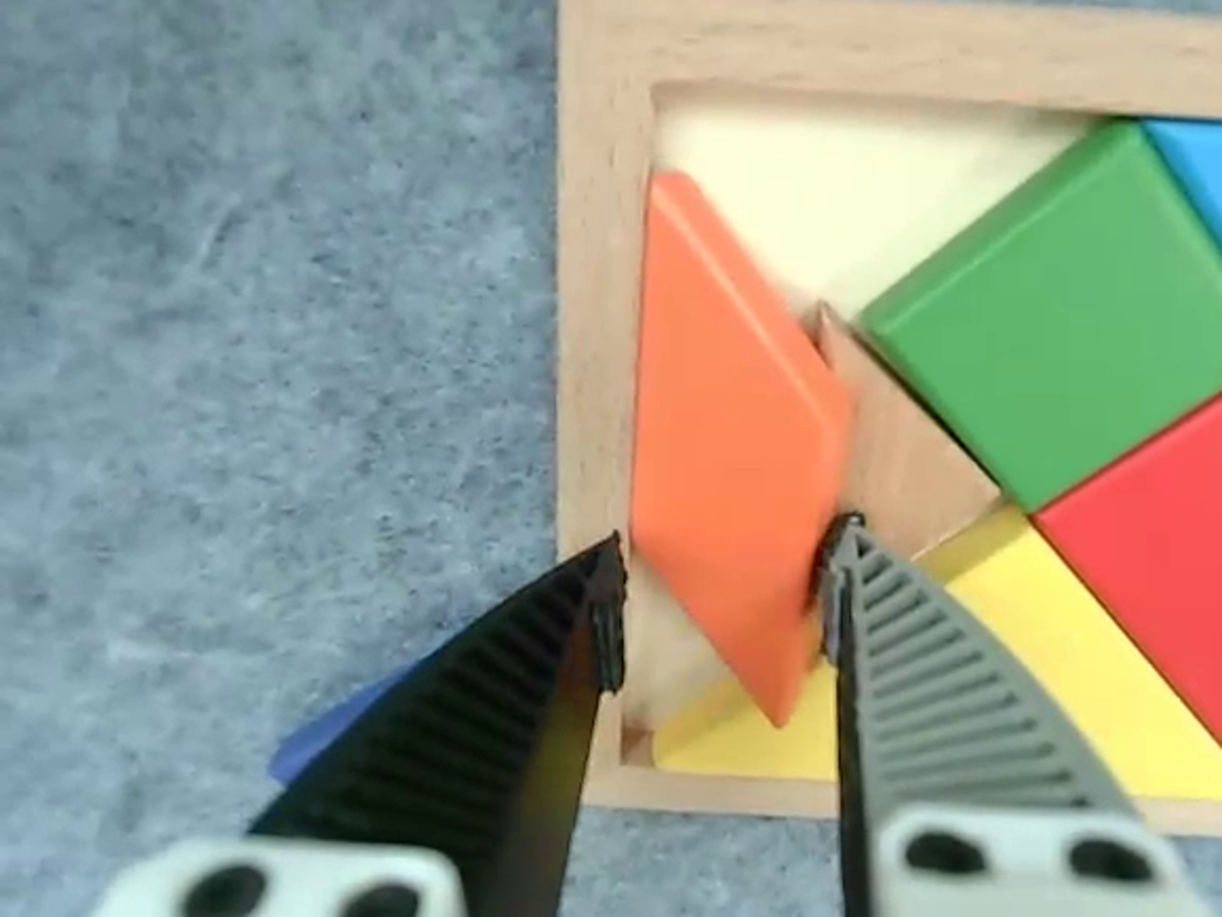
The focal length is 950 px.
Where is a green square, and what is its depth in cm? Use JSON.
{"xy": [1083, 313], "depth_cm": 11.2}
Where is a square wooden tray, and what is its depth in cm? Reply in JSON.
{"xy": [635, 38], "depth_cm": 10.1}
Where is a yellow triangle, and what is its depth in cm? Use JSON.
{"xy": [999, 566], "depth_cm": 12.8}
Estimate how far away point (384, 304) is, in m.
0.124
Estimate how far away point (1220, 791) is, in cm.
14.9
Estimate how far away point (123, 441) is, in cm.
13.3
